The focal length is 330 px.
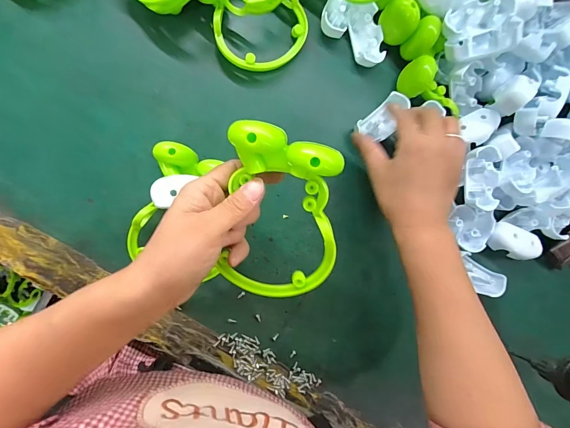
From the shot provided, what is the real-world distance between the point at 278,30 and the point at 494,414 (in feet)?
1.340

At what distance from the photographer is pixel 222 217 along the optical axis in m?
0.219

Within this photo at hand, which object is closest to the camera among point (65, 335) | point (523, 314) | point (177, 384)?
point (65, 335)

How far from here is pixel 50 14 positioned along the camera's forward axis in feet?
1.087

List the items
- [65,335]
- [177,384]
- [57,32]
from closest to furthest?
[65,335], [177,384], [57,32]

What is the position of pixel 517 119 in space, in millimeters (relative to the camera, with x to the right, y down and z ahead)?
(243, -99, 340)

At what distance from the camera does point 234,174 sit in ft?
0.785

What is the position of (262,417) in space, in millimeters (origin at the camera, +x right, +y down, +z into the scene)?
(-17, 155, 249)

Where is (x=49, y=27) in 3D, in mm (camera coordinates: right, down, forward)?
(-240, -189, 332)

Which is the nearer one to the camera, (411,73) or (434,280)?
(434,280)

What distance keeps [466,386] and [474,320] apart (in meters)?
0.050

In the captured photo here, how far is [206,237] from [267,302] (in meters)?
0.168

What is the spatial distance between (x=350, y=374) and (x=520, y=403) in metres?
0.163

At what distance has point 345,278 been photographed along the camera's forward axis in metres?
0.367

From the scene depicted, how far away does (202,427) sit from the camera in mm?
212

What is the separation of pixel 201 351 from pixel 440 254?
0.835 ft

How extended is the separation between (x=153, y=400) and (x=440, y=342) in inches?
9.03

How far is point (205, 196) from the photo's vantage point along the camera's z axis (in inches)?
9.02

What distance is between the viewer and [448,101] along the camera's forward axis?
0.357 m

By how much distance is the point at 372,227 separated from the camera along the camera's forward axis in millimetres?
375

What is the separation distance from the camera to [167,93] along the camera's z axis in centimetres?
34.6

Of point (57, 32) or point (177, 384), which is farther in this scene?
point (57, 32)
